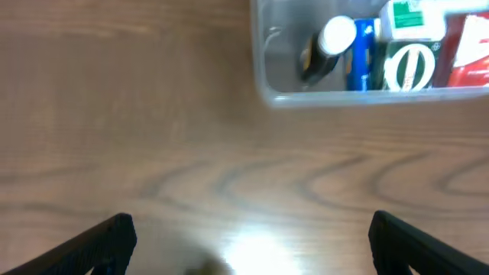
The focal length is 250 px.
[request] Which way to the green Zam-Buk box @ <406, 58> from the tool tip, left or right?
A. right
B. left
[reply] A
[request] Straight-line distance, gripper fingertips to the container @ <287, 20>?
A. 7 in
B. 4 in
C. 13 in
D. 22 in
[reply] C
[request] Please report the distance between the lens and the white cap @ <338, 33>.
A. 4 in
B. 2 in
C. 1 in
D. 9 in
[reply] D
[request] how much do we translate the arm in the plane perpendicular to the gripper's axis to target the white cap @ <338, 33>
A. 3 in to the right, 2 in down
B. 3 in to the left, 2 in down
C. 3 in to the left, 2 in up
D. 3 in to the right, 2 in up
[reply] D
